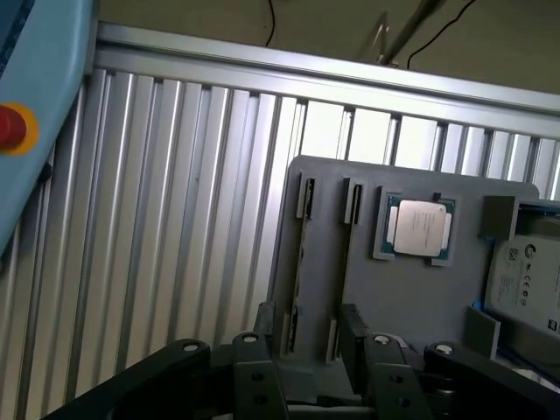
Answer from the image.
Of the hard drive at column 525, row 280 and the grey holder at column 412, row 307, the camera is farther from the grey holder.
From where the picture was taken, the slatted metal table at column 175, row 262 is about 28.8 centimetres away.
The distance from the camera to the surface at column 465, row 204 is 28.0 centimetres.
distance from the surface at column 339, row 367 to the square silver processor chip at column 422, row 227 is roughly 13.4 centimetres
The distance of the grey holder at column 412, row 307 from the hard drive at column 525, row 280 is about 8.3 centimetres.
